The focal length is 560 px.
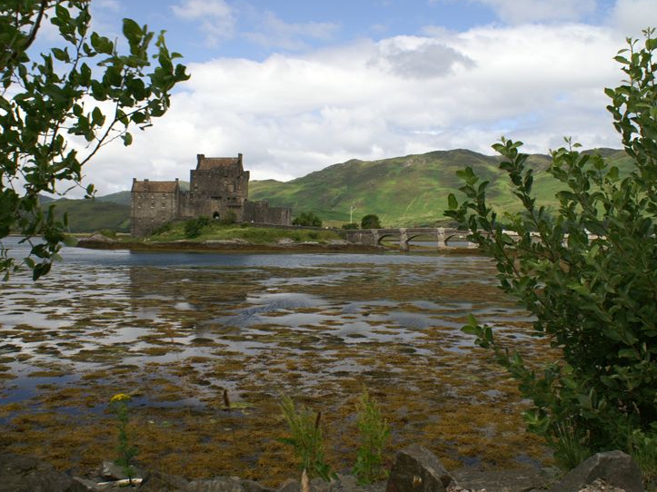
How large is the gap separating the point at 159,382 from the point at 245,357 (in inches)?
139

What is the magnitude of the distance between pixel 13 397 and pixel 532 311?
11405mm

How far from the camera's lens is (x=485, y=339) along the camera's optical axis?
6.10 m

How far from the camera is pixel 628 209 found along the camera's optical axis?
582cm

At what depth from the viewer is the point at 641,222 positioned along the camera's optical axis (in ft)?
18.9

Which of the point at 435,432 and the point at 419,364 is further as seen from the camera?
the point at 419,364

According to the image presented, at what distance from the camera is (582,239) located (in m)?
5.81

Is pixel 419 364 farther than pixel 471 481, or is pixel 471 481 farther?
pixel 419 364

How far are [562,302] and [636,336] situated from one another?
83 cm

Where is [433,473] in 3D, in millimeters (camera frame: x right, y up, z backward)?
(955, -2084, -5158)

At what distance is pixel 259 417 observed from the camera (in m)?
11.2

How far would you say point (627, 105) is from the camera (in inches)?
235

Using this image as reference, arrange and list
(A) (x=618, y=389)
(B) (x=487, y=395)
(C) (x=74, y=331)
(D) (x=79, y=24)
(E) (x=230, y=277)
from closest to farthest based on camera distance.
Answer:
(D) (x=79, y=24) < (A) (x=618, y=389) < (B) (x=487, y=395) < (C) (x=74, y=331) < (E) (x=230, y=277)

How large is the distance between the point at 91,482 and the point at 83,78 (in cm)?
490

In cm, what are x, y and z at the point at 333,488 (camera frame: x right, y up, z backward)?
(4, -250, -578)

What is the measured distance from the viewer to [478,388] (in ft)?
45.1

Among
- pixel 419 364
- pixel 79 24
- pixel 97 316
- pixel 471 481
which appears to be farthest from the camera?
pixel 97 316

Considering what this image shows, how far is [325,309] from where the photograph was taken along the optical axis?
28968 millimetres

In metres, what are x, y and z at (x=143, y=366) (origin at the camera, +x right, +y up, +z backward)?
(-5.13, -3.33, -15.37)

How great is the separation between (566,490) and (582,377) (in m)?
1.38

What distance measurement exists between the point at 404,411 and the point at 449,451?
83.7 inches

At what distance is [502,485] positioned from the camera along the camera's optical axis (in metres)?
7.18

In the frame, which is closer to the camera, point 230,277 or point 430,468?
point 430,468
